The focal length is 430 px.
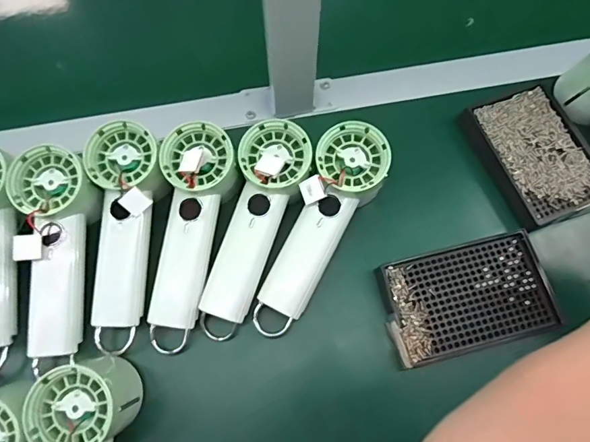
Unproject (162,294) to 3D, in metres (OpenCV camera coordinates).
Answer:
(-0.116, 0.064, 0.371)

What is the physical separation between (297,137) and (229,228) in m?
0.10

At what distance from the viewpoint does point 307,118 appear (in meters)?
0.45

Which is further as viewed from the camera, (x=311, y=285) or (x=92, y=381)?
(x=311, y=285)

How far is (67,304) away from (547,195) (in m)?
0.45

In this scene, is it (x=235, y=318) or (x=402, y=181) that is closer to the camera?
(x=235, y=318)

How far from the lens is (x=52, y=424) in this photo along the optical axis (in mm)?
313

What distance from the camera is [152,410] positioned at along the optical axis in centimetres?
36.0

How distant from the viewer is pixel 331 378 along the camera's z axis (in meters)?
0.40

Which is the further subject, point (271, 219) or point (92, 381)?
point (271, 219)

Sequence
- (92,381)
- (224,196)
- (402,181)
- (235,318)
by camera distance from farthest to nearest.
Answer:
(402,181) > (224,196) > (235,318) > (92,381)

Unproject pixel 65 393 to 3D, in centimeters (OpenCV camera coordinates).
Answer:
(-17.1, 12.9, 31.7)

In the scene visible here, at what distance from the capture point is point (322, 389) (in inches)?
15.64

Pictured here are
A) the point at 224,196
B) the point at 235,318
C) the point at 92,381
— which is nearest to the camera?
the point at 92,381

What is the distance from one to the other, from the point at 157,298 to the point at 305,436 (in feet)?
0.62

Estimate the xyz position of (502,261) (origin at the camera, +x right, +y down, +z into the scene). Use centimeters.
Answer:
(18.8, 3.6, 38.6)

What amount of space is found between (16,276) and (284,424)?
0.28 m

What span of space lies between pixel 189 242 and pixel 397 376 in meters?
0.23

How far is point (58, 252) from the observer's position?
0.37 meters

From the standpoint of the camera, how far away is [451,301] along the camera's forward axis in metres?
0.38

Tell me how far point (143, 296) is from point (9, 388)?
0.14 meters

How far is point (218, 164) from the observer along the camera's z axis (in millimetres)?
377

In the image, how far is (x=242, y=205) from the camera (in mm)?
382
